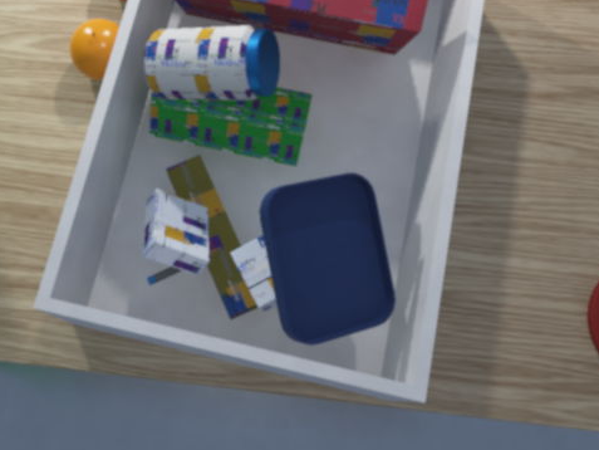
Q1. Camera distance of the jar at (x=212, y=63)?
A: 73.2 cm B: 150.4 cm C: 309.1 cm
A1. A: 73.2 cm

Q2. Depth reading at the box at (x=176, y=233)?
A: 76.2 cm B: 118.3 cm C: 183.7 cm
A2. A: 76.2 cm

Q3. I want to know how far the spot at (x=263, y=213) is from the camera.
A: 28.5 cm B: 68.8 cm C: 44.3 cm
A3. B: 68.8 cm

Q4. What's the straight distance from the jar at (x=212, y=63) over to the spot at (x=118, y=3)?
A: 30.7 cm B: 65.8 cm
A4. A: 30.7 cm

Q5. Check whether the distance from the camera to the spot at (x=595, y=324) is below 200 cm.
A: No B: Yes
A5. B: Yes

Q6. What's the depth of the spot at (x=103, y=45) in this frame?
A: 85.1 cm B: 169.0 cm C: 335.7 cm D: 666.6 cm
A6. A: 85.1 cm

